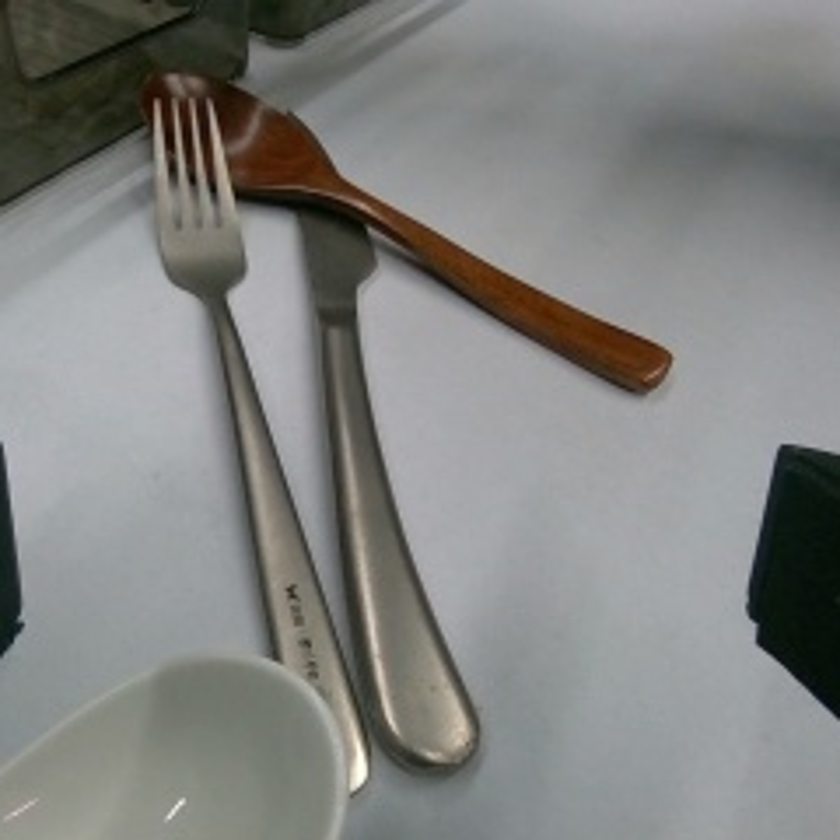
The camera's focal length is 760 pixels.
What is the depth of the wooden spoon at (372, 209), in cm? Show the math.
Physical size ≈ 18.0 cm
Edges: (142, 87), (667, 367)
Size in pixels = √((667 − 142)² + (367 − 87)²) = 595 px
Distance = focal length × physical size ÷ size in pixels = 760 × 18.0 ÷ 595 = 23.0 cm
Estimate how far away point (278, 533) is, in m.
0.156
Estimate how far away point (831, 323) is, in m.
0.231
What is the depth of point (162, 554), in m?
0.155
